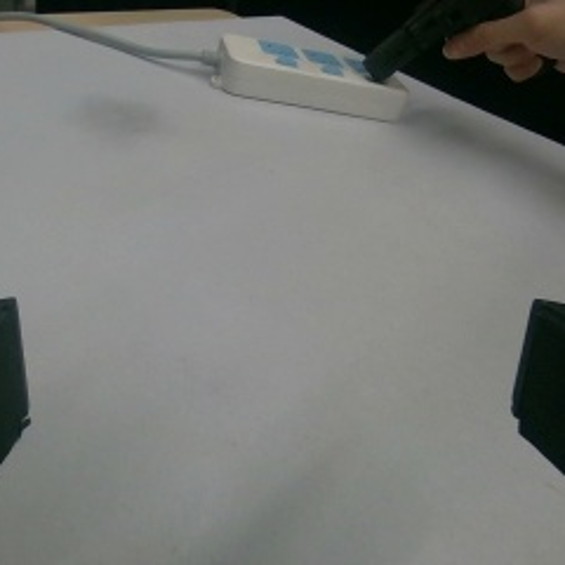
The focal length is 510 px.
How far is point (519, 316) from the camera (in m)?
0.281
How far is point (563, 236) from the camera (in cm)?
36.7
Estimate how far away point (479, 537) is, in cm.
17.7
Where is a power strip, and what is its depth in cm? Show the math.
Location: (274, 71)
Edge pixels: (219, 61), (407, 94)
Apparent size = √((407 − 219)² + (94 − 61)²) = 191 px
True size ≈ 16.6 cm
Distance from the camera = focal length × true size / apparent size = 510 × 16.6 / 191 = 44.3 cm
